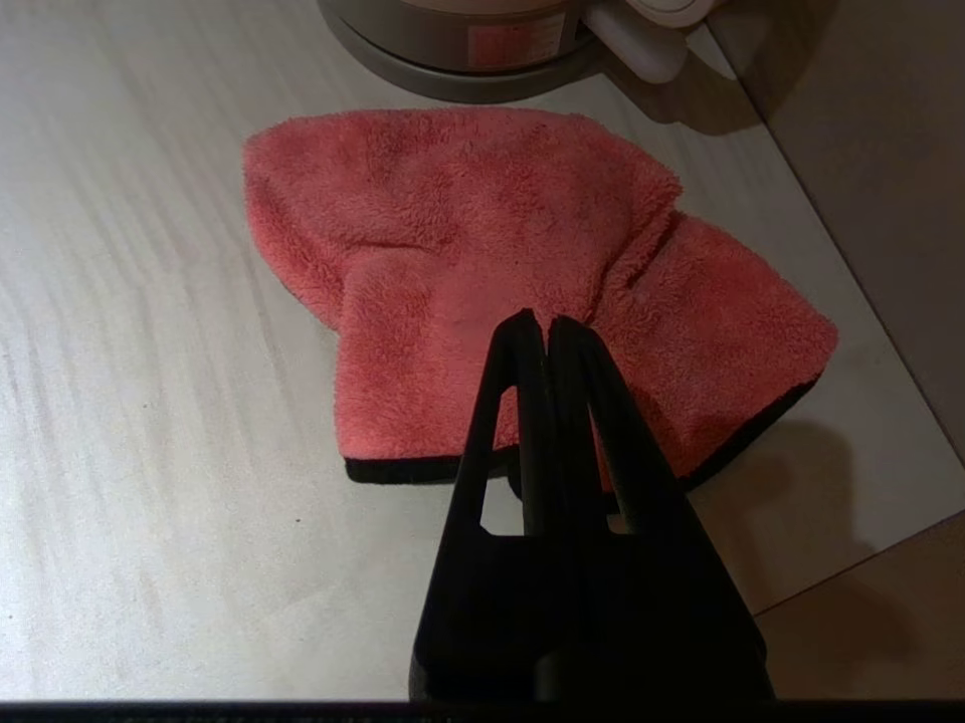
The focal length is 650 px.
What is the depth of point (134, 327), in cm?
24.0
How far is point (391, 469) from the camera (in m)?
0.23
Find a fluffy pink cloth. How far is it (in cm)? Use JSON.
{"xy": [518, 261], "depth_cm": 19.5}
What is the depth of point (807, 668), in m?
0.22
